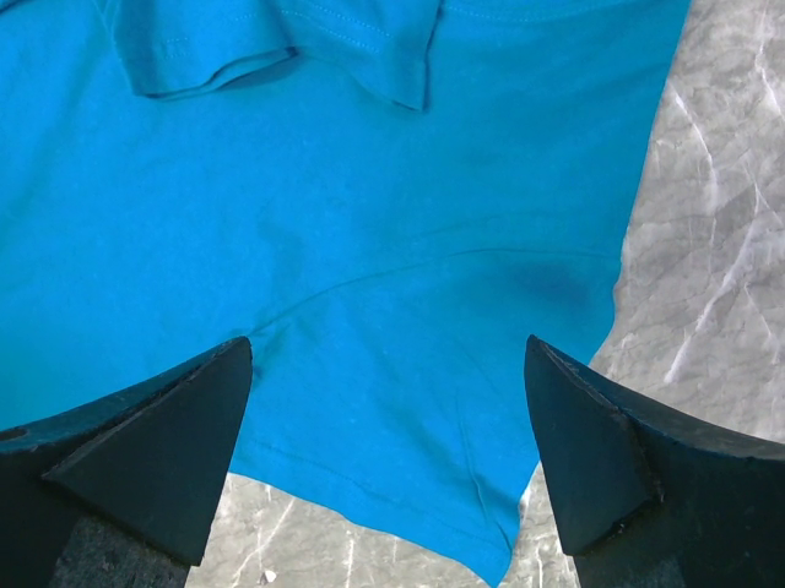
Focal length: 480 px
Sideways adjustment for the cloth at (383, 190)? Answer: left by 0.5 centimetres
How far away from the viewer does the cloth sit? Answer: 23.0 centimetres
